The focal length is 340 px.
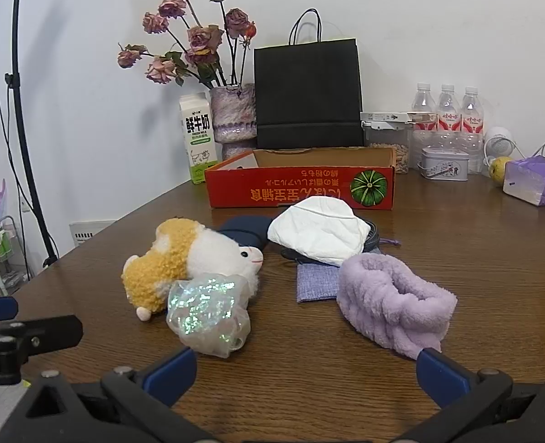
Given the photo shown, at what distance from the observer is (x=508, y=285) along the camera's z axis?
27.8cm

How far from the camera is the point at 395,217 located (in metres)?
0.480

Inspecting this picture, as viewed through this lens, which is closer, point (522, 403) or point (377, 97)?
point (522, 403)

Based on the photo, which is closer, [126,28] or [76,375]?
[76,375]

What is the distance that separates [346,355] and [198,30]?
0.719m

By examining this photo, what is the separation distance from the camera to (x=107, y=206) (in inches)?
47.41

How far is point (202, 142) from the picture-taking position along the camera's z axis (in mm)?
824

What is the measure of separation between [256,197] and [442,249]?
319mm

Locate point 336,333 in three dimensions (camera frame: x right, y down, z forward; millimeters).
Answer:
(50, 89, 254)

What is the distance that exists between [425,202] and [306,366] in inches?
16.44

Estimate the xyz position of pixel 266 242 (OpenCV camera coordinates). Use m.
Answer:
(-0.007, 0.026, 0.417)

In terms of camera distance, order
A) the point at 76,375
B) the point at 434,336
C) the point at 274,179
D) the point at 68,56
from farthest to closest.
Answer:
the point at 68,56, the point at 274,179, the point at 76,375, the point at 434,336

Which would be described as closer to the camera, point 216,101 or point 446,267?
point 446,267

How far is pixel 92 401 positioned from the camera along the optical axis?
0.233 feet

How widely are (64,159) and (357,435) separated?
1442 mm

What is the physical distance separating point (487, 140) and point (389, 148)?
24.9cm

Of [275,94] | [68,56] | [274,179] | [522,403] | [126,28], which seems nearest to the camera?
[522,403]

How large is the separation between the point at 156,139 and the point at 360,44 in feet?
2.222

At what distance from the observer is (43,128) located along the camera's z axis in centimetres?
118.7

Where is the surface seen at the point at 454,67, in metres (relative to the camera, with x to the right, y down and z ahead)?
(0.438, -0.408, 0.700)

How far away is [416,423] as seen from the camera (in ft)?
0.522

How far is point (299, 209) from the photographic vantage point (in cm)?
39.3

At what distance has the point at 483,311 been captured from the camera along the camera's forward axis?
0.816 ft
